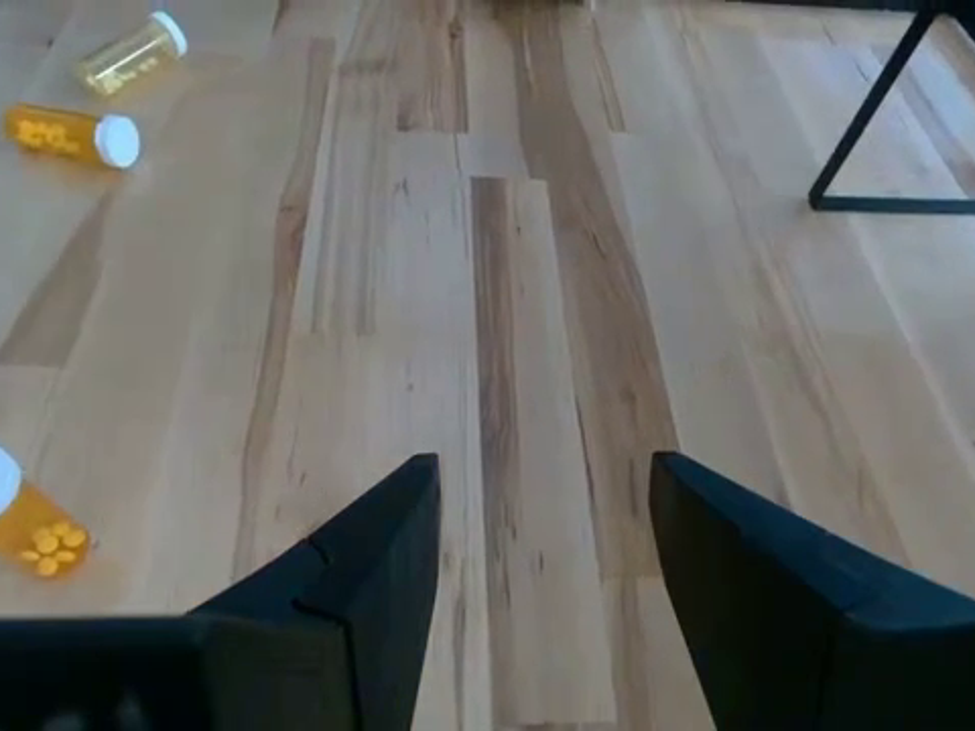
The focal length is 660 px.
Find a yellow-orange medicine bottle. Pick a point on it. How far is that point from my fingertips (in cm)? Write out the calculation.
Where the fingertips would meet: at (559, 479), depth ≈ 10.9 cm
Yellow-orange medicine bottle: at (90, 139), depth ≈ 34.5 cm
Ahead = object depth - fingertip depth = 34.5 - 10.9 = 23.6 cm
Right of the fingertips ≈ -22.4 cm
Down from the fingertips ≈ -13.9 cm
Total distance = √(ahead² + right² + down²) = √(23.6² + (-22.4)² + (-13.9)²) = 35.4 cm
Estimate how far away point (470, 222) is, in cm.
35.8
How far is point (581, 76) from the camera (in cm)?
44.5
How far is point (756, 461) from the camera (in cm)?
29.2
